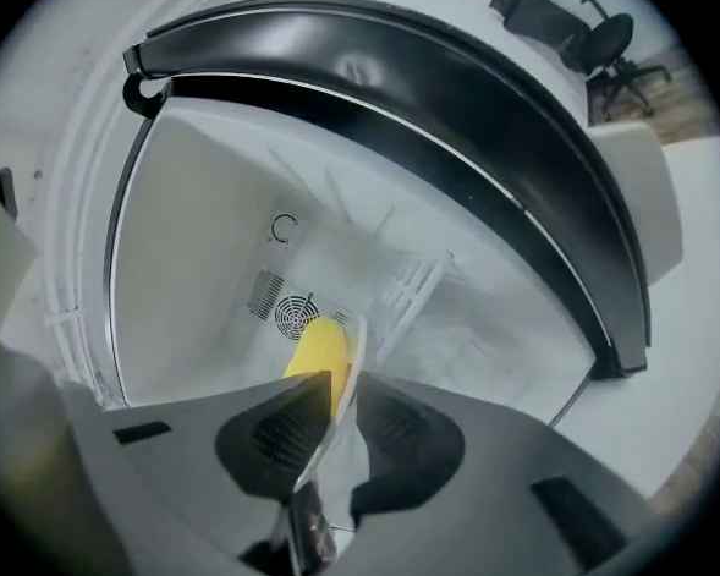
The spot at pixel (357, 285) is how far from the camera? Give it in centimeters.
28.5
Camera distance of the spot at pixel (247, 154)? Give it in centimeters.
11.5
What is the distance between the camera and the spot at pixel (461, 314)? Give it in centimeters.
28.6
What's the camera's distance to the spot at pixel (427, 248)? Give it in centimeters.
13.5
Not the pixel distance, the real one: how far is the spot at pixel (493, 361) from the spot at pixel (427, 248)? Give it in centimeters.
18.3
Check whether the distance from the camera to the spot at pixel (474, 335) is below 12 centimeters.
no
How far does the camera sit from the spot at pixel (224, 229)? Give it in centimeters.
19.3
